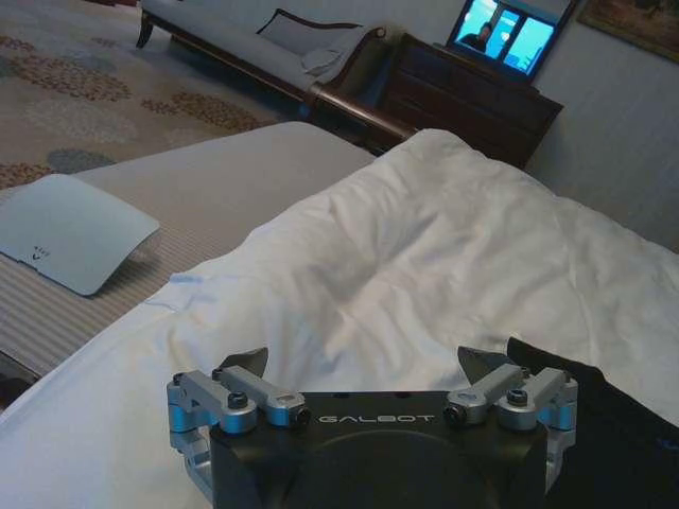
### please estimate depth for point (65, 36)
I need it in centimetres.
269.7

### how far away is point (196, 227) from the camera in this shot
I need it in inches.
30.5

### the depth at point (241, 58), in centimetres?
293.0

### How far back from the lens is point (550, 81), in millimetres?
2964

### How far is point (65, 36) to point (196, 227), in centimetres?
281.4

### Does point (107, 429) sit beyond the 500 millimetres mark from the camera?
Nope

